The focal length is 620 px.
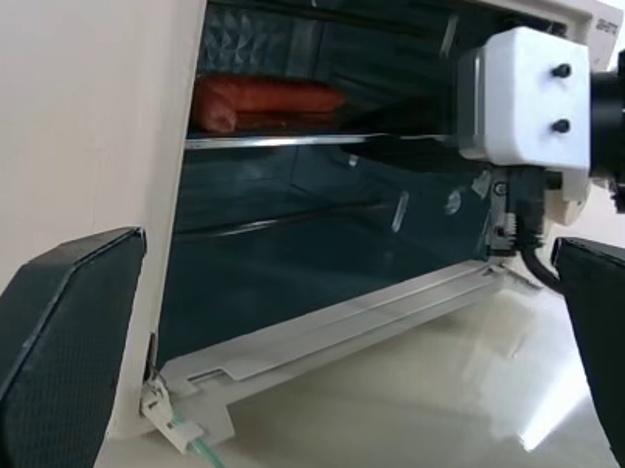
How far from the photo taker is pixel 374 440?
28.7cm

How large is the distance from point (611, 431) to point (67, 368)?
73 mm

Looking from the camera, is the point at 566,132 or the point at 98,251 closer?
the point at 98,251

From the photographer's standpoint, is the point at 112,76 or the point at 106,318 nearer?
the point at 106,318

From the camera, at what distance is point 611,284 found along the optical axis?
0.09m

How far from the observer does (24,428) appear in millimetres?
62

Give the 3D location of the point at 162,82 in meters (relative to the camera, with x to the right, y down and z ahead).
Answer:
(-0.042, -0.042, 0.167)

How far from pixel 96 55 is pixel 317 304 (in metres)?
0.20

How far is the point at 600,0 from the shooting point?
0.984 feet

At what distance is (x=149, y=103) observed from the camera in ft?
0.56

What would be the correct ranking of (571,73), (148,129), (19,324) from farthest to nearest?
(571,73) > (148,129) > (19,324)

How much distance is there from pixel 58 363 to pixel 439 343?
325mm

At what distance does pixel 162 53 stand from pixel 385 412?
0.21 metres

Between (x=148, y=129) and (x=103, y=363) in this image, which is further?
(x=148, y=129)

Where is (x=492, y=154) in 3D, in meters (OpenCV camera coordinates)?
(0.071, -0.032, 0.240)

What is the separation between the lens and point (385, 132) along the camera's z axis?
297mm

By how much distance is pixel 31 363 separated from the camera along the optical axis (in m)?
0.06

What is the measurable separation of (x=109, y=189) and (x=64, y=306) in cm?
12.4

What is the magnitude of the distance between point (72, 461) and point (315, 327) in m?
0.21

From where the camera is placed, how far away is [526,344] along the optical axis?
392 millimetres

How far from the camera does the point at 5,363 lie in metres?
0.06

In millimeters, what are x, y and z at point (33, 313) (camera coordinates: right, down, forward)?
(-31, 9, 67)

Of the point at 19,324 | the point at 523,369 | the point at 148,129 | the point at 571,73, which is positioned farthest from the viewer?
the point at 523,369
